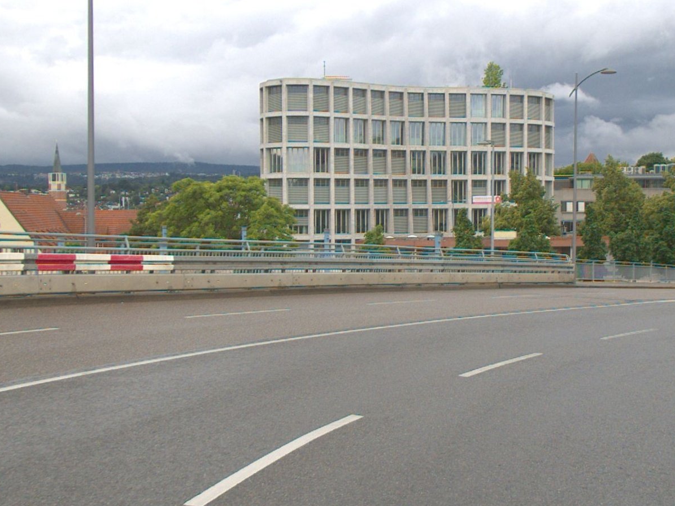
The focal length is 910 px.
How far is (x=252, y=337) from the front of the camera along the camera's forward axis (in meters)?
13.5

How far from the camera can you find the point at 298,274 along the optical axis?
2428 centimetres

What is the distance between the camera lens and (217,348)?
40.2 feet

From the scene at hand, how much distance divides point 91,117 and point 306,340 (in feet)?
28.0

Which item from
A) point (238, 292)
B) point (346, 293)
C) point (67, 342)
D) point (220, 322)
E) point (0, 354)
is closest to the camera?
point (0, 354)

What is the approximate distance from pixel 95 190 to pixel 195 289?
320 cm

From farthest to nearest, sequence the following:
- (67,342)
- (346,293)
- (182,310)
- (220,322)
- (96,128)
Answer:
(346,293) > (96,128) > (182,310) > (220,322) > (67,342)

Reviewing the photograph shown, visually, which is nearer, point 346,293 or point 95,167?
point 95,167

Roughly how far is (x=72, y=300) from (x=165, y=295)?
8.57ft

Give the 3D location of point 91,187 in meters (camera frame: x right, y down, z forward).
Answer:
(-5.20, -1.32, 19.50)

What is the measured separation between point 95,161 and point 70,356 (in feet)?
30.7

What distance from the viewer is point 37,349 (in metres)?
11.4

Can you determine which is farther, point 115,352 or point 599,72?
point 599,72

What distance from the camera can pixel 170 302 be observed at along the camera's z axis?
19727 mm

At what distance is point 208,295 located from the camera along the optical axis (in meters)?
21.2

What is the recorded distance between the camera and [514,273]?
3376 cm

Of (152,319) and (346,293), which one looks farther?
(346,293)

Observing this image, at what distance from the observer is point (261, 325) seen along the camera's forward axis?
49.7 feet

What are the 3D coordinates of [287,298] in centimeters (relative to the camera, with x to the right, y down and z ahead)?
(-120, 105, 2227)

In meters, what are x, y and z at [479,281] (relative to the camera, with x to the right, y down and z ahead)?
(4.98, 0.95, 31.83)

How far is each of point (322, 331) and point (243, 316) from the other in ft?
9.17

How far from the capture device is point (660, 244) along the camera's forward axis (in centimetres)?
5424

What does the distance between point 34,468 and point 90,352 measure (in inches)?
217
